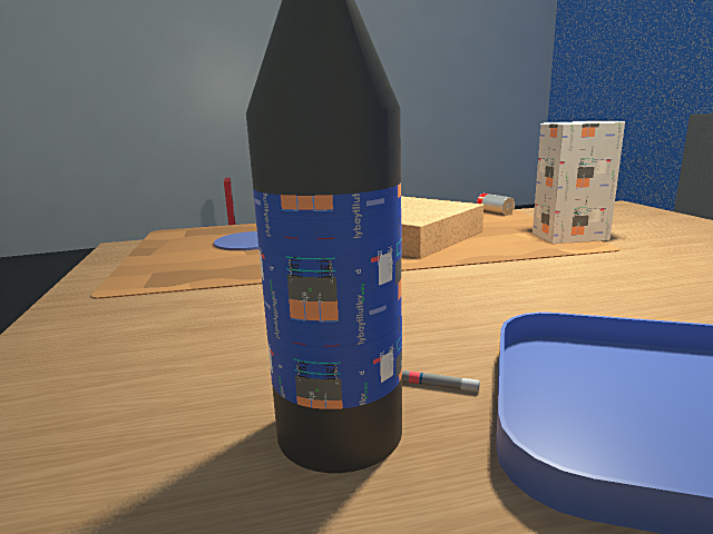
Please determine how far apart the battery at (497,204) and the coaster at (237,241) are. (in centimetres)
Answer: 45.3
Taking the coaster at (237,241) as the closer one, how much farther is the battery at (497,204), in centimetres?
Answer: 13.0
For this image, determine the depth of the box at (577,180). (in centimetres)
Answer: 65.4
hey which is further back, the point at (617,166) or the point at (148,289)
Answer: point at (617,166)
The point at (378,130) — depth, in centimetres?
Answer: 21.7
